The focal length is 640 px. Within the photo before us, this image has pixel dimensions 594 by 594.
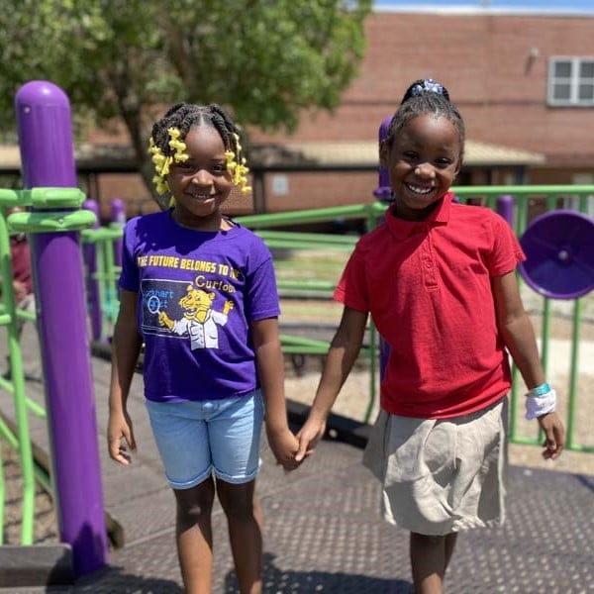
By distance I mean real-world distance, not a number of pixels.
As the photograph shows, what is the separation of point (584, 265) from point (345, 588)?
174cm

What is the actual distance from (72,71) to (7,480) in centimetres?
978

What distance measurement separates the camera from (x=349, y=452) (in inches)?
133

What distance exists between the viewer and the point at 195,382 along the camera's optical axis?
1728 millimetres

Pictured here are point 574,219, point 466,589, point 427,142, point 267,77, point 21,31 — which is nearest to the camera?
point 427,142

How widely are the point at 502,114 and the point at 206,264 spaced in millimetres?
23800

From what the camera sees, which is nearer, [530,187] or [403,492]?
[403,492]

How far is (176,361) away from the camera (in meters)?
1.73

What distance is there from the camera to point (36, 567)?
7.16ft

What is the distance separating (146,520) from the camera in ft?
8.94

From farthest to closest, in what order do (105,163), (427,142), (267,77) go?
(105,163) → (267,77) → (427,142)

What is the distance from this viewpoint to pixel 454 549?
2402 mm

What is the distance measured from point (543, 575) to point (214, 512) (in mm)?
1308

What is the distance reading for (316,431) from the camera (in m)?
1.78

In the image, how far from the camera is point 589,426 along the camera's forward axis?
17.4 feet

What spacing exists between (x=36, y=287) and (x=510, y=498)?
2.13m

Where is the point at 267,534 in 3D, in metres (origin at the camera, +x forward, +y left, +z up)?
(2.57, 0.12, -0.95)

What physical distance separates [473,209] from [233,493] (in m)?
1.05

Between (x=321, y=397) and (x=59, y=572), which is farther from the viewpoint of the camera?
(x=59, y=572)

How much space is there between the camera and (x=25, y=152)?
6.63 ft

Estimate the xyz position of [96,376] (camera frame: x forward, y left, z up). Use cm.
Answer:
(509, 158, -63)

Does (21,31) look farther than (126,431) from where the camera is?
Yes

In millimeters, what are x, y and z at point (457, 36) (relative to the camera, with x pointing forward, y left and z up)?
(22312, -5570, 9031)
